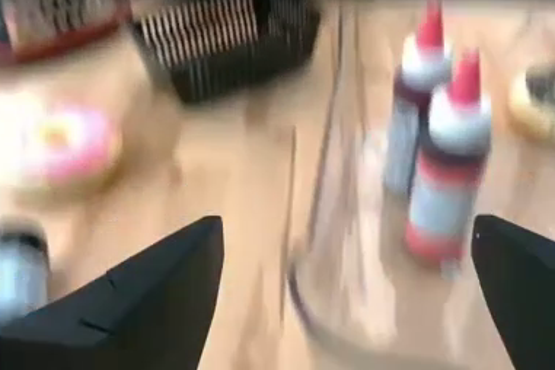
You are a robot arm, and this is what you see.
[request] Depth to the bottle at [426, 67], please. Round it. Say it as you would aloud.
[reply] Twenty-five centimetres.
[request] how much sideways and how much vertical for the gripper to target the black basket at [232, 29]
Round it. Say it as you would aloud.
[reply] Left nine centimetres, up one centimetre.
[request] Determine the left-right offset of the bottle at [426, 67] from the fingertips. Round it. Say it as you would aloud.
[reply] Right five centimetres.
[request] How deep is the black basket at [232, 29] relative to the fingertips, in the gripper's pointing direction? Round it. Say it as you would aloud.
[reply] Thirty-nine centimetres.
